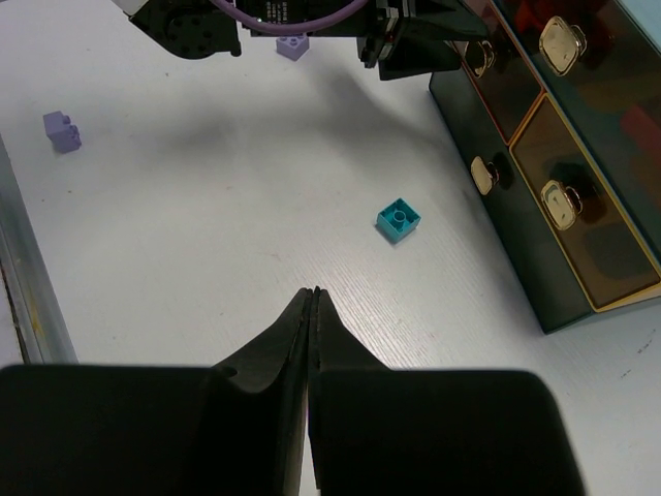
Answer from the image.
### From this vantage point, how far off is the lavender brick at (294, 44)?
Estimated at 52.1 centimeters.

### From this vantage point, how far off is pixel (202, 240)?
Estimated at 42.5 centimeters.

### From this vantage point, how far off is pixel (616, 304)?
Estimated at 29.7 centimeters.

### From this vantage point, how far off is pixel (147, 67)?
Estimated at 52.6 centimeters.

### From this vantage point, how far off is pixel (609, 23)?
Estimated at 24.6 centimeters.

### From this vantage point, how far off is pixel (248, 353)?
Estimated at 8.8 centimeters.

